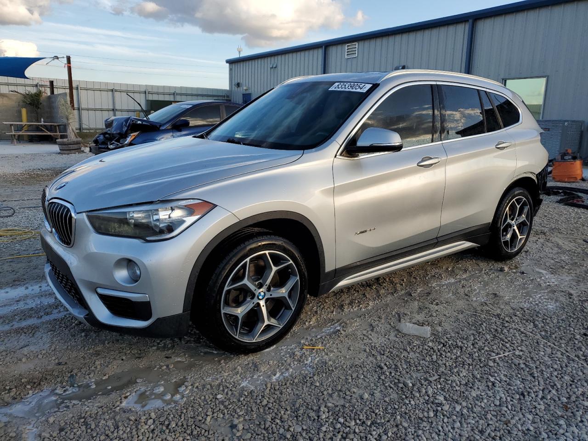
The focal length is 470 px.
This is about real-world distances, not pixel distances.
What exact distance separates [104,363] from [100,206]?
1.01 meters

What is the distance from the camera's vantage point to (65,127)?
2019 cm

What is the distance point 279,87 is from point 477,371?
292 cm

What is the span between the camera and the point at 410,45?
57.1ft

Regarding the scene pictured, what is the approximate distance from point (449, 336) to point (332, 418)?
1265mm

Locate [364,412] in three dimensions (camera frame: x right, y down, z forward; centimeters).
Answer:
(38, 102, 247)

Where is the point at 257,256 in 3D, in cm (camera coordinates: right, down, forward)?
(-23, 22, 286)

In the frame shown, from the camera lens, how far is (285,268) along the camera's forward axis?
9.96 ft

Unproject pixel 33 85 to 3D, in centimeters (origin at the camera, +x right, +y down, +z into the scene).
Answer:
(-1282, -665, 2300)

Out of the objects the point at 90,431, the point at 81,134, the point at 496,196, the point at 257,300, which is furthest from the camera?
the point at 81,134

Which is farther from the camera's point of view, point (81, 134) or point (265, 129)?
point (81, 134)

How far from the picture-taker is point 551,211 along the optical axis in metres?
7.31

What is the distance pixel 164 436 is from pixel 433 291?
265 cm

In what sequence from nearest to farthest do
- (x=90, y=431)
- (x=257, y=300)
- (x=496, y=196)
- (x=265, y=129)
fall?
1. (x=90, y=431)
2. (x=257, y=300)
3. (x=265, y=129)
4. (x=496, y=196)

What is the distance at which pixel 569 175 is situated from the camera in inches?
405

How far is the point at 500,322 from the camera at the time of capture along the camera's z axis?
352 cm

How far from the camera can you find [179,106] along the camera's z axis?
9.38 metres

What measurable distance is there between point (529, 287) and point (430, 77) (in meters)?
2.07

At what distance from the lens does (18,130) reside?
2133 centimetres

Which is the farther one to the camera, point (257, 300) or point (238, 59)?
point (238, 59)

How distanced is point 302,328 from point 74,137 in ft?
60.8

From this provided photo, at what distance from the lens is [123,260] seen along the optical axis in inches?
101

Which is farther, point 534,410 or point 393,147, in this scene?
point 393,147
